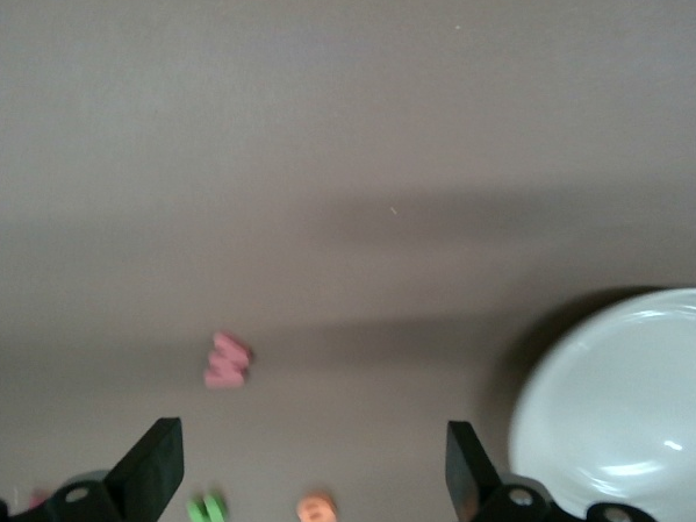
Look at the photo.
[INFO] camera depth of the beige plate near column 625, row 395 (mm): 298
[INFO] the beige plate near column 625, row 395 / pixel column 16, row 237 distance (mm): 408
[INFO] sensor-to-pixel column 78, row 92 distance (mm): 259
